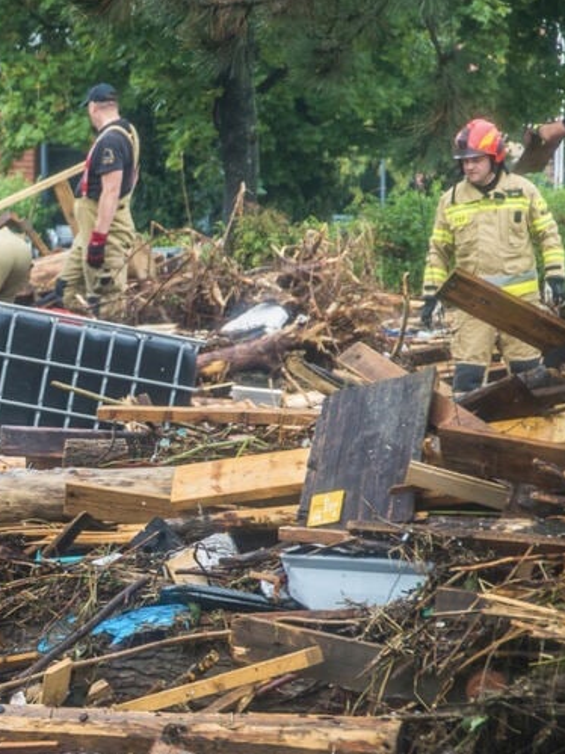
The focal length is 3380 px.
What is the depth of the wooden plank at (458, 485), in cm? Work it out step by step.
Endpoints: (406, 473), (510, 501)
Actual size ≈ 38.3 cm
Size in pixels = √((510 − 406)² + (501 − 473)²) = 108 px
Depth = focal length × actual size ÷ size in pixels = 3380 × 38.3 ÷ 108 = 1198.6 cm
